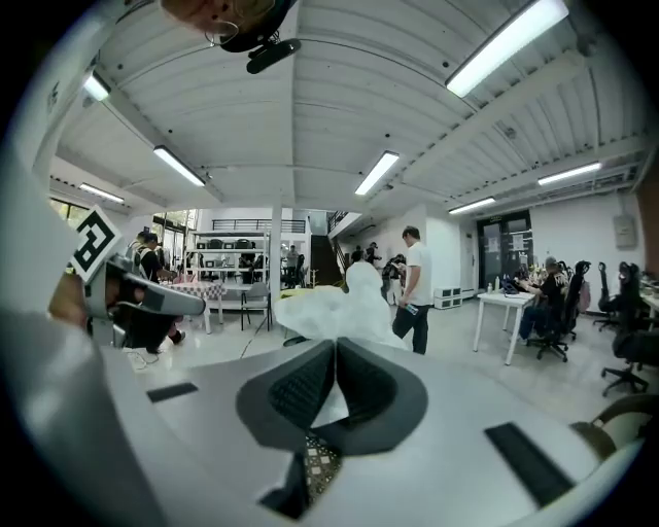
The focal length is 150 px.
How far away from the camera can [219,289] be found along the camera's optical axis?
2.418 metres

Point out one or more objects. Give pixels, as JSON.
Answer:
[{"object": "bag", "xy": [336, 307]}]

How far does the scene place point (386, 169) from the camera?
76.63 inches

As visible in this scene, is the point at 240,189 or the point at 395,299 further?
the point at 395,299

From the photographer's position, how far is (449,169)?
7.470 ft

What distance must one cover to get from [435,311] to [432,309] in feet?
0.584

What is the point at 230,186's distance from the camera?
297.1cm

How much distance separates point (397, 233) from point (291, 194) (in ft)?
11.128

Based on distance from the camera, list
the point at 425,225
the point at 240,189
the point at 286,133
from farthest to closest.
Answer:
the point at 425,225 > the point at 240,189 > the point at 286,133

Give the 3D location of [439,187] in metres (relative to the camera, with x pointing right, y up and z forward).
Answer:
(2.411, 1.721, 3.004)

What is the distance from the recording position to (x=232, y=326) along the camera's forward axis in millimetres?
2398

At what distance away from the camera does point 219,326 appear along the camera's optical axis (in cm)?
231.9

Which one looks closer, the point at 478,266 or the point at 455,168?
the point at 455,168

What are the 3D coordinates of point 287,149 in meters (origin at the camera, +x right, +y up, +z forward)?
(-0.660, 1.570, 1.843)

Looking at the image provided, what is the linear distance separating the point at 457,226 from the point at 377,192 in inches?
108.88

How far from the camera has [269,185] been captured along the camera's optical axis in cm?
315.0

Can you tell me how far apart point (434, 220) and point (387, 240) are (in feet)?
5.717

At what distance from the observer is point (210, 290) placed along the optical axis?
2135 millimetres
